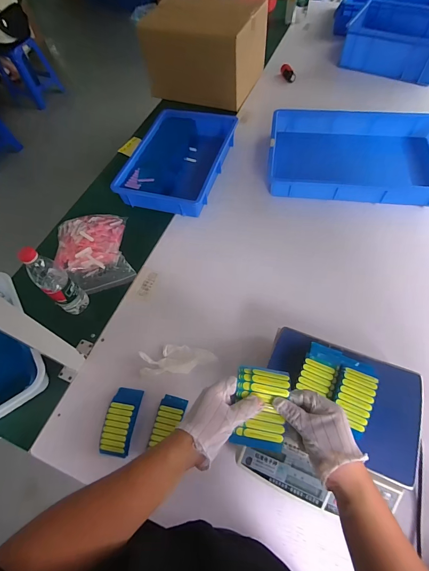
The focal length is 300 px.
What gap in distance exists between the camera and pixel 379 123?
42.96 inches

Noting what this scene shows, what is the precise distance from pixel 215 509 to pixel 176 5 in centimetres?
154.8

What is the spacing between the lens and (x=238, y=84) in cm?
114.7

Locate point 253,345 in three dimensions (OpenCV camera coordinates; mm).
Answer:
(105, 161, 790)

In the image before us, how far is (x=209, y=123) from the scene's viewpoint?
3.622 ft

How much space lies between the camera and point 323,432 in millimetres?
352

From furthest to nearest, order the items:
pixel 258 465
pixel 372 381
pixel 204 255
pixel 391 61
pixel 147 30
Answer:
pixel 391 61, pixel 147 30, pixel 204 255, pixel 258 465, pixel 372 381

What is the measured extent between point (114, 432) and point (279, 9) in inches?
85.49

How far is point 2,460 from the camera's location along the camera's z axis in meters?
1.55

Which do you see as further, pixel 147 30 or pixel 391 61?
pixel 391 61

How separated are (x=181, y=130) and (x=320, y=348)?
3.029ft

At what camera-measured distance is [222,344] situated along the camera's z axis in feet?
2.64

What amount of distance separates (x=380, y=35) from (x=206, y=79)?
755mm

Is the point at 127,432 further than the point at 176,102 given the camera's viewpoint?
No

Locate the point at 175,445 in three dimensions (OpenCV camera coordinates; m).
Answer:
(-0.047, 0.192, 0.350)

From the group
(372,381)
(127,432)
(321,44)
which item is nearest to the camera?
(372,381)

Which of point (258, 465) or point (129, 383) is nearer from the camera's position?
point (258, 465)

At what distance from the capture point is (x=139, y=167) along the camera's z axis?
3.230 feet

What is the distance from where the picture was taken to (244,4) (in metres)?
1.11

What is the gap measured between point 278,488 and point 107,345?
49.4cm

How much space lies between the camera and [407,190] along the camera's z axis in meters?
0.92

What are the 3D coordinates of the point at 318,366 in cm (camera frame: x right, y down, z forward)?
(18.3, 14.5, 52.3)

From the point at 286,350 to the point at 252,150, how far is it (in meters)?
0.77
